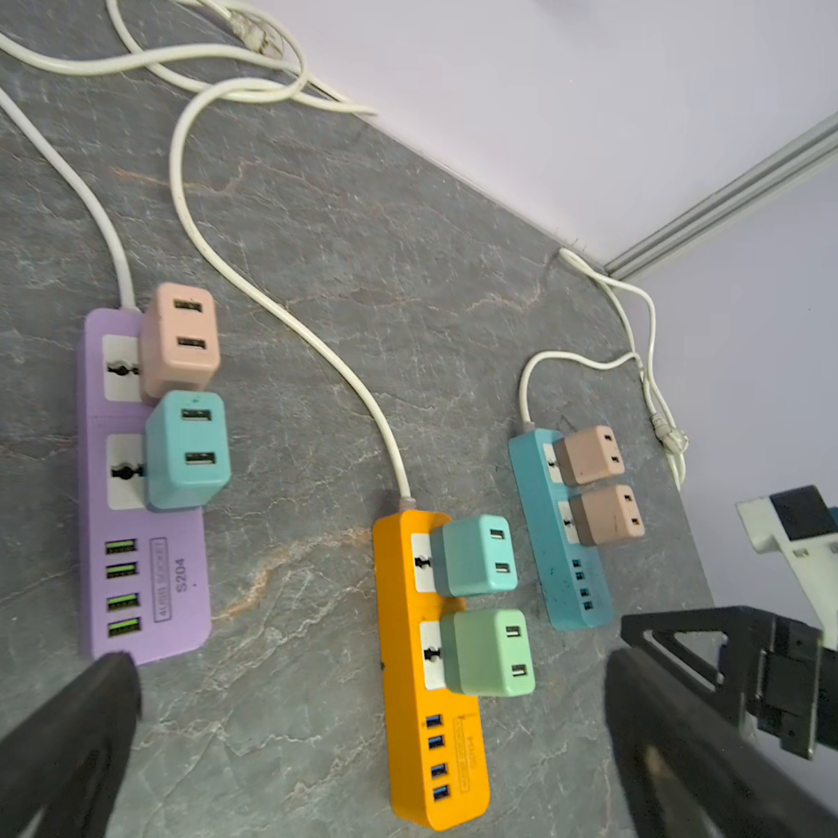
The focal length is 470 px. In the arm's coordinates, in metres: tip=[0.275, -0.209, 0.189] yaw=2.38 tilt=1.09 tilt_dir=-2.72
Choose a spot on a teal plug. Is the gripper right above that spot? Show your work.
Teal plug: at (475, 568)
Going straight down, the gripper lands at: (138, 688)
Gap right in the image ≈ 0.158 m
Gap up in the image ≈ 0.055 m
Image right, in the arm's axes = (cos(yaw), sin(yaw)) = (cos(2.38), sin(2.38)) = (-0.724, 0.690)
Image up, in the arm's axes = (-sin(yaw), cos(yaw)) = (-0.690, -0.724)
Move = gap right × image right + gap up × image up = 0.158 × (-0.724, 0.690) + 0.055 × (-0.690, -0.724) = (-0.152, 0.069) m
New position = tip + move = (0.275, -0.209) + (-0.152, 0.069) = (0.123, -0.140) m
Distance to move = √((-0.152)² + 0.069²) = 0.167 m
Lined up (within 0.02 m)? 0.167 ≥ 0.02, so no
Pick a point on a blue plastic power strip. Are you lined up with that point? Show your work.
Blue plastic power strip: at (572, 580)
Going straight down, the gripper lands at: (138, 688)
Gap right in the image ≈ 0.311 m
Gap up in the image ≈ 0.069 m
Image right, in the arm's axes = (cos(yaw), sin(yaw)) = (cos(2.38), sin(2.38)) = (-0.724, 0.690)
Image up, in the arm's axes = (-sin(yaw), cos(yaw)) = (-0.690, -0.724)
Move = gap right × image right + gap up × image up = 0.311 × (-0.724, 0.690) + 0.069 × (-0.690, -0.724) = (-0.273, 0.165) m
New position = tip + move = (0.275, -0.209) + (-0.273, 0.165) = (0.002, -0.044) m
Distance to move = √((-0.273)² + 0.165²) = 0.319 m
Lined up (within 0.02 m)? 0.319 ≥ 0.02, so no
